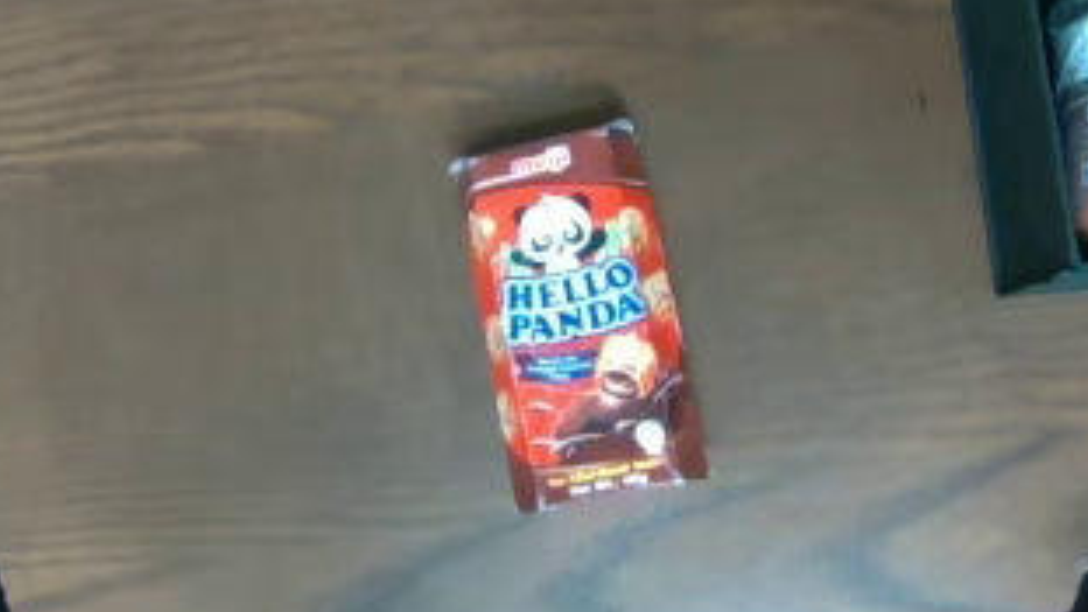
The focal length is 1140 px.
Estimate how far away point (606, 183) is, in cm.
45.3
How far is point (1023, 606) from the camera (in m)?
0.449
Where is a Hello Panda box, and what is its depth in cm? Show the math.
Pixel: (564, 225)
Edge pixels: (542, 143), (613, 492)
Size in pixels = √((613 - 542)² + (492 - 143)²) = 356 px
Actual size ≈ 13.9 cm
Depth = focal length × actual size / size in pixels = 1140 × 13.9 / 356 = 44.5 cm
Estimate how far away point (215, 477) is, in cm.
49.5
